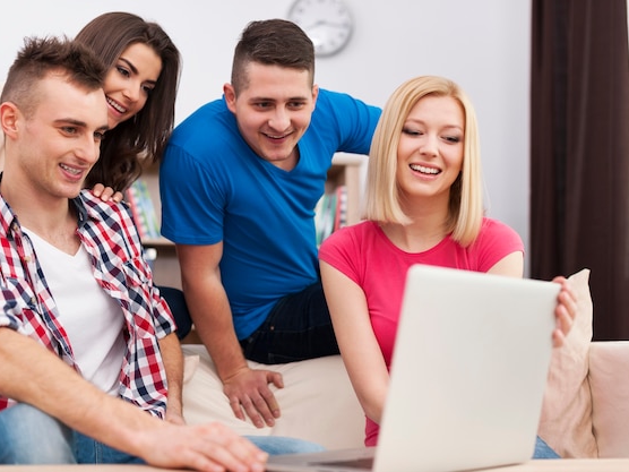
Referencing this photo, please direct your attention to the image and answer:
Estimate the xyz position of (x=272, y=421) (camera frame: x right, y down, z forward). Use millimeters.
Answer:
(-100, 438, 1952)

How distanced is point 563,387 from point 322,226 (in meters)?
1.68

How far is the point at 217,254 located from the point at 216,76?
1752 mm

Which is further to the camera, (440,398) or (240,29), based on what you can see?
(240,29)

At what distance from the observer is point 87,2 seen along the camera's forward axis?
3607mm

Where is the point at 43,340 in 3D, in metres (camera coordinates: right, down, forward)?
(-0.45, 0.17, 1.36)

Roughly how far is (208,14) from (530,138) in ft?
4.97

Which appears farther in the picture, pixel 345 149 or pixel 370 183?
pixel 345 149

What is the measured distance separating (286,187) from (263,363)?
46 cm

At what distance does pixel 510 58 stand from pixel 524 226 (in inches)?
30.8

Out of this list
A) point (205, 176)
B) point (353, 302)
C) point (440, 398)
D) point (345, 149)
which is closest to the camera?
point (440, 398)

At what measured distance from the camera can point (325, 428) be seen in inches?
75.2

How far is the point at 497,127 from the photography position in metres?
3.82

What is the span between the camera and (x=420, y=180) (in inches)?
64.8

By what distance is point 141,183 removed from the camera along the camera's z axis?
344cm

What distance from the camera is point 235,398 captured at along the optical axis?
198cm

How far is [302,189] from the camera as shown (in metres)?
2.20

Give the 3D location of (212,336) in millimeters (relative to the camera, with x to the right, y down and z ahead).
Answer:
(-256, 252, 2068)

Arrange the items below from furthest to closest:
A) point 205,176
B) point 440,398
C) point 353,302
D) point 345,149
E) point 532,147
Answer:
point 532,147 → point 345,149 → point 205,176 → point 353,302 → point 440,398

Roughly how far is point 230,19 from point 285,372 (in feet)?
6.88

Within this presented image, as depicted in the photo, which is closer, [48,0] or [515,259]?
[515,259]

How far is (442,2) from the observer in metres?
3.84

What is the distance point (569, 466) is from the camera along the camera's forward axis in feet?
3.36
